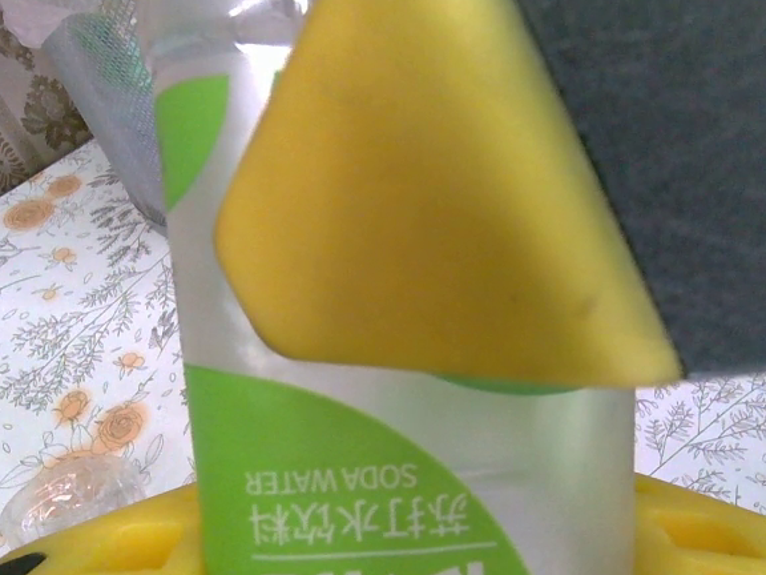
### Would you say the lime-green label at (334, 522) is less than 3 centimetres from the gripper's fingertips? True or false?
false

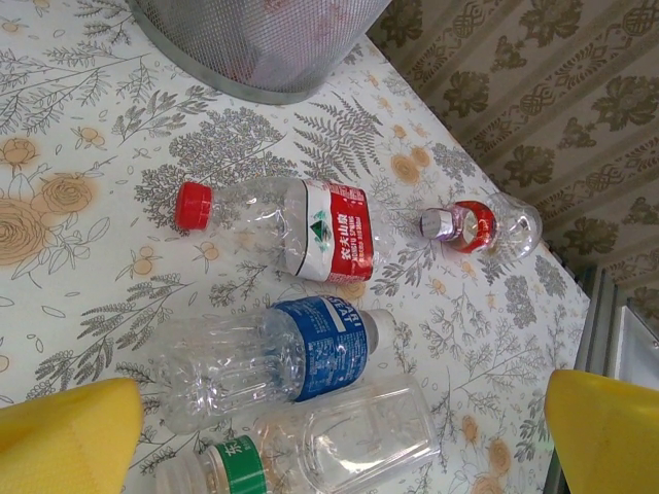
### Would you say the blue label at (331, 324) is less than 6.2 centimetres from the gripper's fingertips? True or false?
false

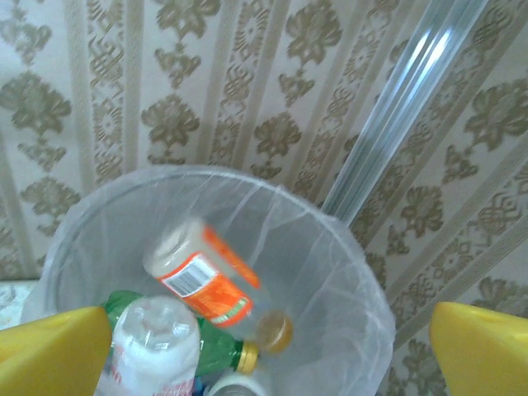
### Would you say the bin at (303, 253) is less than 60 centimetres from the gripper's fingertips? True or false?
true

